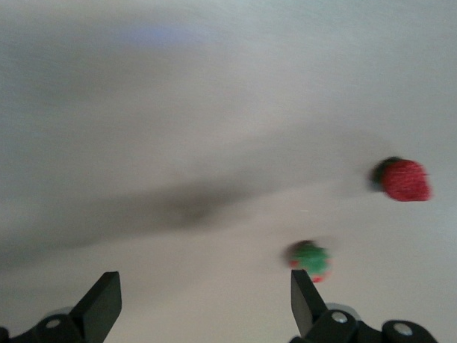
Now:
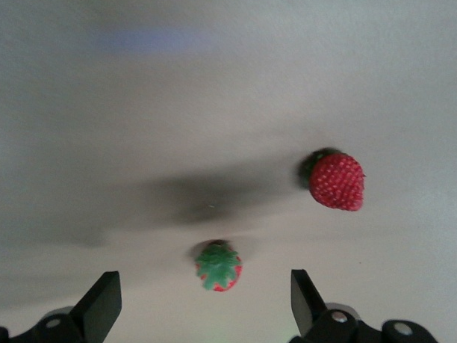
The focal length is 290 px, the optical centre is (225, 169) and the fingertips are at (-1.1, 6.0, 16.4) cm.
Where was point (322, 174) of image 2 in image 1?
[393, 175]
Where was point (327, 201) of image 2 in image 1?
[402, 195]
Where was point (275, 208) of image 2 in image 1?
[352, 208]
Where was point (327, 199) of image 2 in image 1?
[401, 194]
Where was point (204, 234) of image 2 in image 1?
[292, 236]
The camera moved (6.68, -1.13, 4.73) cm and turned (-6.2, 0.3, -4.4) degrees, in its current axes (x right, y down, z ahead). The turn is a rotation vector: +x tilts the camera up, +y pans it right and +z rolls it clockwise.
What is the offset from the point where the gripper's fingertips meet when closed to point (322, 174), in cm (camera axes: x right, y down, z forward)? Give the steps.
Match in image 1: (393, 175)
Lens distortion: small
Without the rotation = (393, 175) rotated by (6.2, -0.3, 4.4) degrees = (391, 156)
Parallax in x = 391 - 322 = 69 px
Pixels from centre = 391 - 225 = 166 px
Depth = (focal length * move right - pixels from centre * move ahead) / parallax = (290 * 6.68 - 166 * 4.73) / 69 = (1937.2 - 785.18) / 69 = 1152.02 / 69 = 16.7 cm
Right of the camera = (x - centre x) * depth / focal length = (322 - 225) * 16.7 / 290 = 5.6 cm
Down from the camera = (y - centre y) * depth / focal length = (174 - 169) * 16.7 / 290 = 0.3 cm
From the fingertips = (right, down, depth) - fingertips = (5.6, 0.3, 16.7) - (-1.1, 6.0, 16.4) = (6.7, -5.7, 0.3) cm
Between the fingers? no
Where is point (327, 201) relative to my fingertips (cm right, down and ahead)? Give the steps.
Match in image 1: (402, 195)
Lens distortion: small
Without the rotation = (402, 195) rotated by (6.2, -0.3, 4.4) degrees = (398, 177)
Parallax in x = 398 - 327 = 71 px
Pixels from centre = 398 - 225 = 173 px
Depth = (focal length * move right - pixels from centre * move ahead) / parallax = (290 * 6.68 - 173 * 4.73) / 71 = (1937.2 - 818.29) / 71 = 1118.91 / 71 = 15.8 cm
Right of the camera = (x - centre x) * depth / focal length = (327 - 225) * 15.8 / 290 = 5.6 cm
Down from the camera = (y - centre y) * depth / focal length = (201 - 169) * 15.8 / 290 = 1.7 cm
From the fingertips = (right, down, depth) - fingertips = (5.6, 1.7, 15.8) - (-1.1, 6.0, 16.4) = (6.7, -4.3, -0.6) cm
Between the fingers? no
